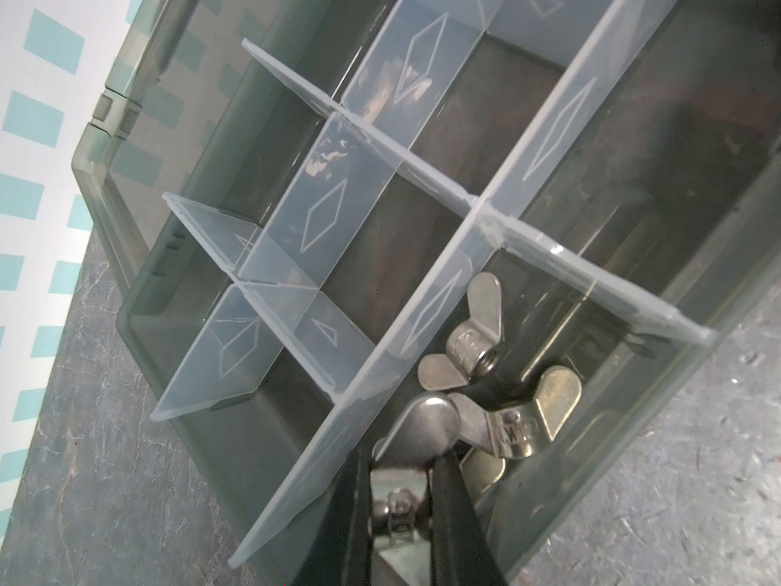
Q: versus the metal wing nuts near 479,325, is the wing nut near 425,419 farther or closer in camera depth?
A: closer
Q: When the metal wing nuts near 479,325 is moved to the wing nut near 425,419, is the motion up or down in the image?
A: down
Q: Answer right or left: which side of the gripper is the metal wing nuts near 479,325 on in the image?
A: right
